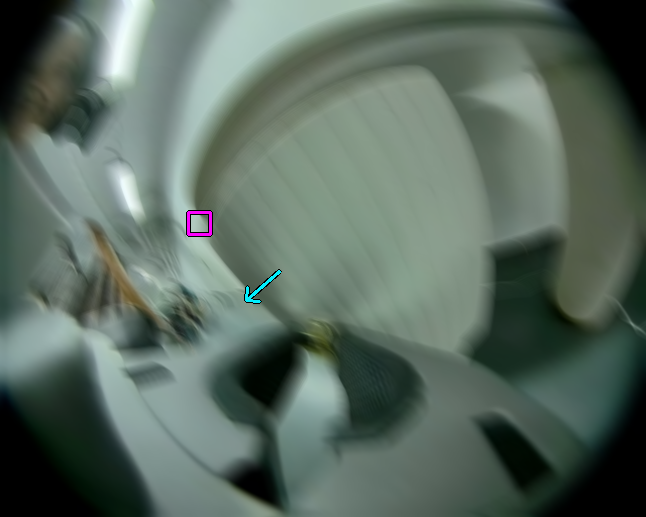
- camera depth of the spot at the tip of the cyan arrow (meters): 2.51
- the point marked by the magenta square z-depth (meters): 1.68
